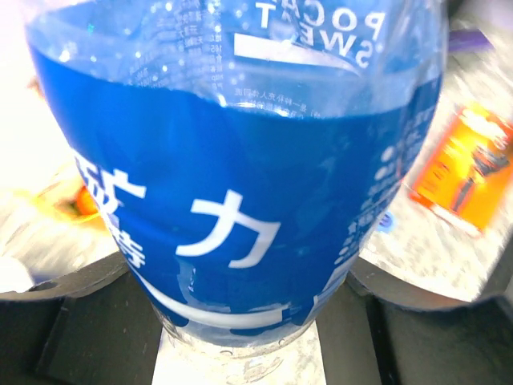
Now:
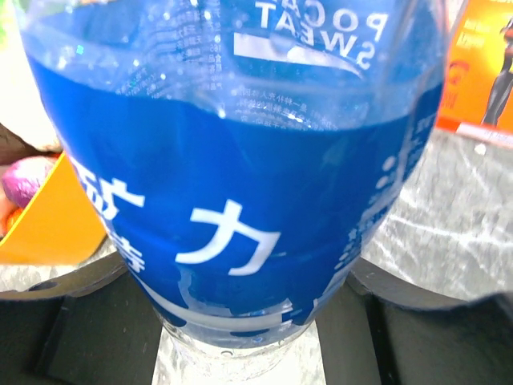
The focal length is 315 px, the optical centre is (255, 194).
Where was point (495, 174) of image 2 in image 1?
[451, 245]
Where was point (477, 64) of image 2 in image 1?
[454, 169]
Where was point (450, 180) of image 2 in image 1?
[423, 242]
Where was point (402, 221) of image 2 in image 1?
[387, 263]
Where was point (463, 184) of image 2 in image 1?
[430, 247]
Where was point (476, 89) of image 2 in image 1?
[451, 186]
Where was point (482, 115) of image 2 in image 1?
[451, 204]
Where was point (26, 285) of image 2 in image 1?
[66, 245]
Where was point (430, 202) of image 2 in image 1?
[407, 254]
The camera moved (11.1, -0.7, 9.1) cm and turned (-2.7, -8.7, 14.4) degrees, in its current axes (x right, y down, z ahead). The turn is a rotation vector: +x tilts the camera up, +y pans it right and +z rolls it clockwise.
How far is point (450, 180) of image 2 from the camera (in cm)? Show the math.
Same point in image 1: (423, 242)
Lens distortion: small
With the camera's turn undone = (423, 242) rotated by (2.7, 8.7, -14.4) degrees = (495, 177)
Shift in x = 495 - 450 = 45 px
Pixels from centre = 495 - 255 = 240 px
Depth = (focal length * move right - pixels from centre * move ahead) / shift = (315 * 11.1 - 240 * 9.1) / 45 = (3496.5 - 2184) / 45 = 1312.5 / 45 = 29.2 cm
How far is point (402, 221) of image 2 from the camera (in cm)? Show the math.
Same point in image 1: (387, 263)
Lens distortion: small
With the camera's turn undone = (387, 263) rotated by (2.7, 8.7, -14.4) degrees = (459, 209)
Shift in x = 459 - 402 = 57 px
Pixels from centre = 459 - 255 = 204 px
Depth = (focal length * move right - pixels from centre * move ahead) / shift = (315 * 11.1 - 204 * 9.1) / 57 = (3496.5 - 1856.4) / 57 = 1640.1 / 57 = 28.8 cm
